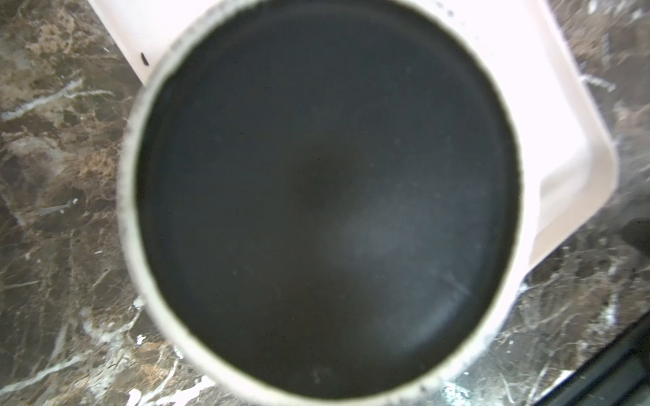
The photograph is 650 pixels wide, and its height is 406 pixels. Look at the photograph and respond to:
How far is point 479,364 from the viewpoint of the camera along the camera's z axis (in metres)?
0.183

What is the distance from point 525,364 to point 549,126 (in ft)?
0.608

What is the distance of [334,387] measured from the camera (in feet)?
0.199

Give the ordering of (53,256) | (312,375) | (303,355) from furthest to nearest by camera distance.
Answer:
(53,256)
(303,355)
(312,375)

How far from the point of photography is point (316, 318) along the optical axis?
0.361ft

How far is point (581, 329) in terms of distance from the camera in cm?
19.8

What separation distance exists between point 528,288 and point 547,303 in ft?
0.078

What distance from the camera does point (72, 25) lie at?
0.140 metres

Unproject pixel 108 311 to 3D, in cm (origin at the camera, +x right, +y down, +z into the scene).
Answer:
(-13.5, 6.4, 14.4)

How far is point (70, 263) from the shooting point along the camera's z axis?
140 mm

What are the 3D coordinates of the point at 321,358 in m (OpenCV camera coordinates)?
(0.000, 0.045, 0.071)

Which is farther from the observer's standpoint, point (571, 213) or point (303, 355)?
point (571, 213)

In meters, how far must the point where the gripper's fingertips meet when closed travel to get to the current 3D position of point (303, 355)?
0.023

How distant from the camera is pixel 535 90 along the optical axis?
184 mm

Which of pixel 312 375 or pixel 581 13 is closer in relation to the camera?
pixel 312 375

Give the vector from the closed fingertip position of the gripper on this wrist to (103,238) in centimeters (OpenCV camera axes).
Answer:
(-13.7, -3.0, 4.9)

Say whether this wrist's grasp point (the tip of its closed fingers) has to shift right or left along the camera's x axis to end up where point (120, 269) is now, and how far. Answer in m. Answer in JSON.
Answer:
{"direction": "left", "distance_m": 0.128}

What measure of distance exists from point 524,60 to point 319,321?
24.1cm

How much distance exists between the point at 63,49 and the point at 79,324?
15.9 cm

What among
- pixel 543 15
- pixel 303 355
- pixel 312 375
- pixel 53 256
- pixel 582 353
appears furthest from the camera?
pixel 582 353

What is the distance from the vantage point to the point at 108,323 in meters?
0.144

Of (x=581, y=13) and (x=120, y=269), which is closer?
(x=120, y=269)

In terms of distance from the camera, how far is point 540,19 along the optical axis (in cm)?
17.6

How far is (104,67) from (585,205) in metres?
0.364

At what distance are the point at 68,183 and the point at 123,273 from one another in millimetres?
61

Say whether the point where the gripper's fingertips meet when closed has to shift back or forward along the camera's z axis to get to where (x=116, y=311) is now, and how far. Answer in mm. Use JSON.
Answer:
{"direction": "forward", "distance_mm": 50}

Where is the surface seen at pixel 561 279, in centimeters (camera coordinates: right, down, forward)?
(20.5, 6.1, 19.4)
